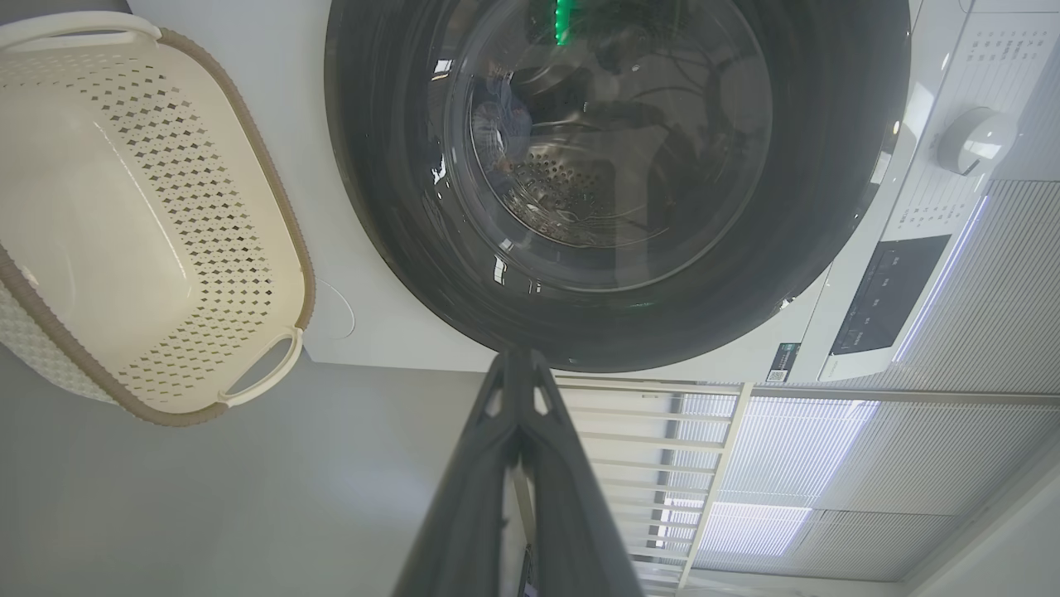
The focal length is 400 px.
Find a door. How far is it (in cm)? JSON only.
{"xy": [397, 216], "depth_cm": 39.0}
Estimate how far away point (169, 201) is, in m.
0.41
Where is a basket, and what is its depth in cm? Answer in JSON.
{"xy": [125, 249], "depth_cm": 38.4}
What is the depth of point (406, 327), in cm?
53.3
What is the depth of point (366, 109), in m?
0.34
